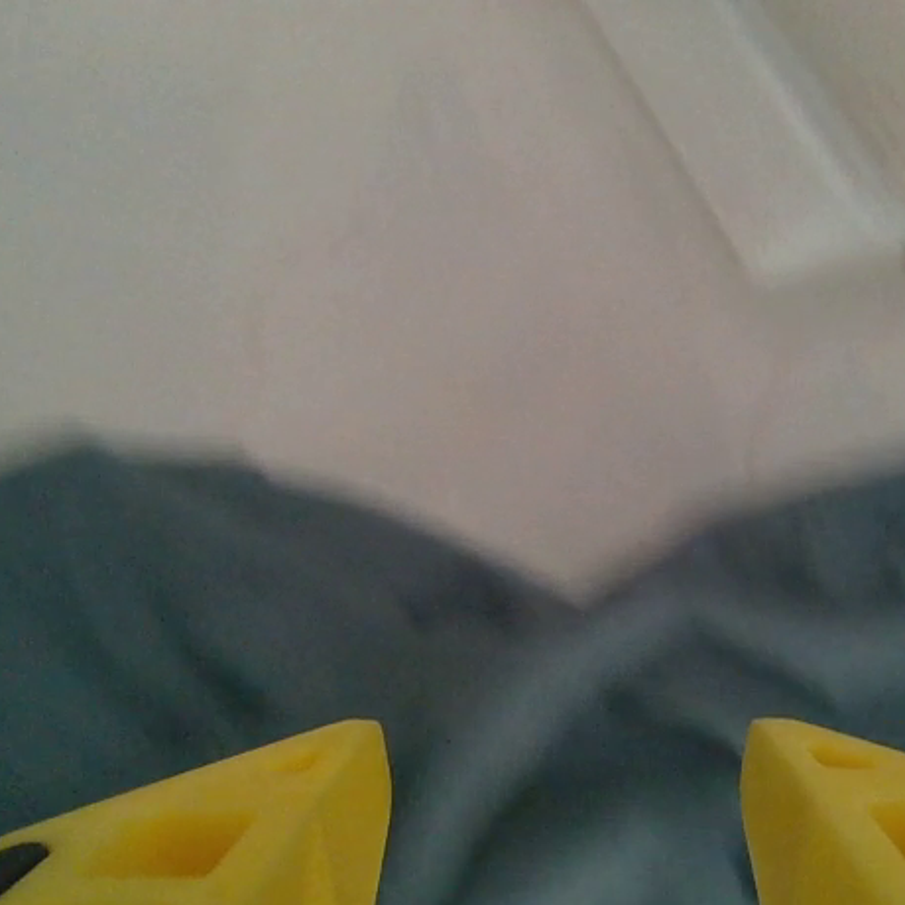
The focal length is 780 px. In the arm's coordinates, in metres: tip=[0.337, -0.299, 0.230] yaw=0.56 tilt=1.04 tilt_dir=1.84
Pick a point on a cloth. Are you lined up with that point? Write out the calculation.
Cloth: pixel (140, 620)
Going straight down, the gripper lands at: (292, 860)
Offset right in the picture ≈ -0.062 m
Offset up in the picture ≈ 0.070 m
Picture right, in the arm's axes = (cos(yaw), sin(yaw)) = (cos(0.56), sin(0.56)) = (0.847, 0.531)
Picture up, in the arm's axes = (-sin(yaw), cos(yaw)) = (-0.531, 0.847)
Move = offset right × picture right + offset up × picture up = -0.062 × (0.847, 0.531) + 0.070 × (-0.531, 0.847) = (-0.090, 0.026) m
Target = tip + move = (0.337, -0.299) + (-0.090, 0.026) = (0.247, -0.273) m
Length of the move = √((-0.090)² + 0.026²) = 0.094 m
Lined up (within 0.02 m)? 0.094 ≥ 0.02, so no
